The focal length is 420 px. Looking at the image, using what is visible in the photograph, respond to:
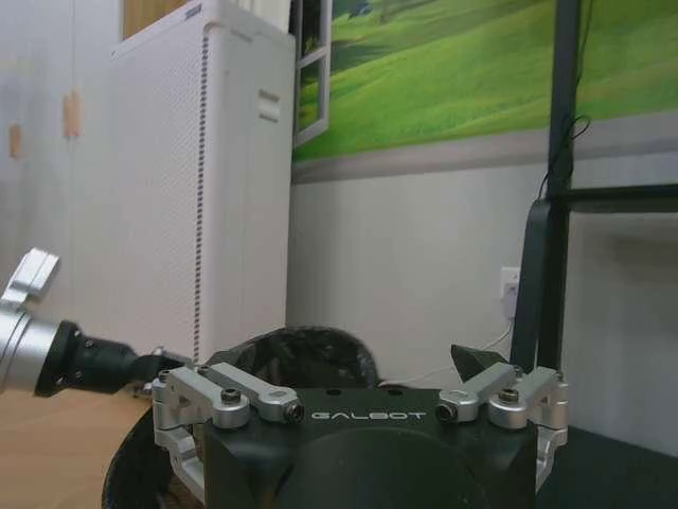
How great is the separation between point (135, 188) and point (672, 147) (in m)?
1.294

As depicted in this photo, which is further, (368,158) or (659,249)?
(368,158)

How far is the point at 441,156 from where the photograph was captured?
44.95 inches

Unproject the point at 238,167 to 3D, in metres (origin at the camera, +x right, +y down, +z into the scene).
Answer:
(-0.234, -0.225, 1.021)

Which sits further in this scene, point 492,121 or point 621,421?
point 492,121

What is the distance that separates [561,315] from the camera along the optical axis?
86.6 cm

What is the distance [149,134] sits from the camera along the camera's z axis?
1.115 meters

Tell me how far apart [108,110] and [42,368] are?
1.303 metres

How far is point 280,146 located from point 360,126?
1.048ft

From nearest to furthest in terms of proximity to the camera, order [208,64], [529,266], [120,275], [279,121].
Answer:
1. [529,266]
2. [208,64]
3. [279,121]
4. [120,275]

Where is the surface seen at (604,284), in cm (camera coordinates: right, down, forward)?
(59.2, 5.8, 89.9)

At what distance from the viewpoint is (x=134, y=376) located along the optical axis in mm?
373

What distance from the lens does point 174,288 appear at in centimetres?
104.7

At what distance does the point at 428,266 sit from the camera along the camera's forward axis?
1.171 m

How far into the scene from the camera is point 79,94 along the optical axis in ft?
4.992

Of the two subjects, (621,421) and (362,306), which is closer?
(621,421)

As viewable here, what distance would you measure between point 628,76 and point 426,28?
53.8 cm

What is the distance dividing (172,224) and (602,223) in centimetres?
100.7

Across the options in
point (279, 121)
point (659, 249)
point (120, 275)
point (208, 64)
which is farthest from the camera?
point (120, 275)

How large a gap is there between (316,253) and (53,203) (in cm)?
117.2

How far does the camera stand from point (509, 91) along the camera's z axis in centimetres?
102.1

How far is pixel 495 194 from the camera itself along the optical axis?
3.440 feet

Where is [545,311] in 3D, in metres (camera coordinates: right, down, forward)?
(0.440, 0.111, 0.860)
